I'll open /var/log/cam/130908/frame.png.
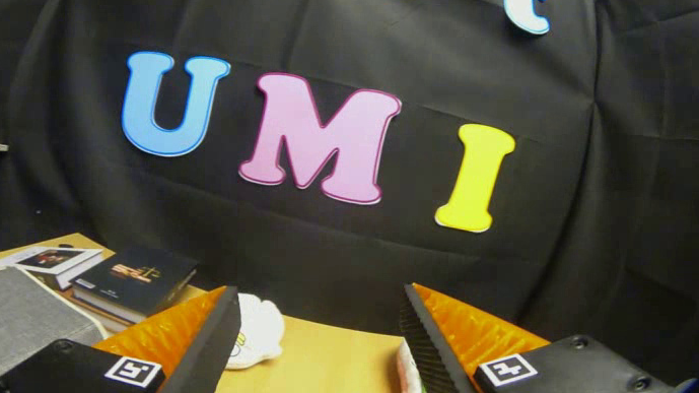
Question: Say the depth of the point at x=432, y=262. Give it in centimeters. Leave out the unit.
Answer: 91.5

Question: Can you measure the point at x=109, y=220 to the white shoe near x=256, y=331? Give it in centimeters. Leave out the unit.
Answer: 66.7

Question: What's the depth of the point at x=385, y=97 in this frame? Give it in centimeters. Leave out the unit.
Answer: 82.0

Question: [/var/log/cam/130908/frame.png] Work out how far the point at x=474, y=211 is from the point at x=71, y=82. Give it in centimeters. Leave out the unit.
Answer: 132.8

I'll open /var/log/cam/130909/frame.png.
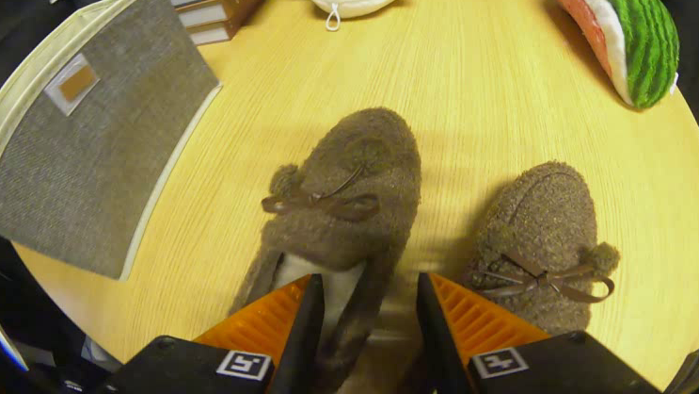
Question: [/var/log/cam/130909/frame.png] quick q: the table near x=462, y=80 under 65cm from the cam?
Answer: yes

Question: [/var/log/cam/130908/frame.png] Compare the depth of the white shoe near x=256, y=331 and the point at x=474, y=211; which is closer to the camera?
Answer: white shoe near x=256, y=331

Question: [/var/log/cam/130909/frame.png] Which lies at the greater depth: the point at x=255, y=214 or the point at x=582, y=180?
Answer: point at x=255, y=214

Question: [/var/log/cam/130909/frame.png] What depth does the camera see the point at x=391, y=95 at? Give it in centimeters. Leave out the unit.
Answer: 28.6

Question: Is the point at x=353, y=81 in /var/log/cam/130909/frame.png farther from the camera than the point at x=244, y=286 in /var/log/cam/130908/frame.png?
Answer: no

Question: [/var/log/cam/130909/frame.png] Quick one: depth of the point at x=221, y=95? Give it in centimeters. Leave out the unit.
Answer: 32.3

